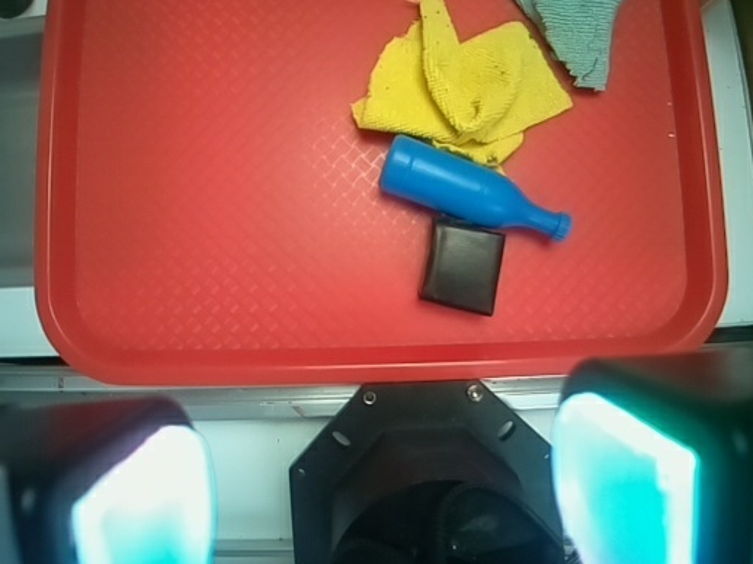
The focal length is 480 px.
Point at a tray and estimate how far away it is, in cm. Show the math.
Location: (234, 194)
Opposite edges: (39, 145), (715, 145)
Apparent span = 715 - 39 = 676 px
Actual span: about 41.1 cm
Depth = focal length * actual span / apparent span = 480 * 41.1 / 676 = 29.2 cm
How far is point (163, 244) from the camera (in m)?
0.285
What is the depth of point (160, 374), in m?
0.271
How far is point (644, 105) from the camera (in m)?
0.296
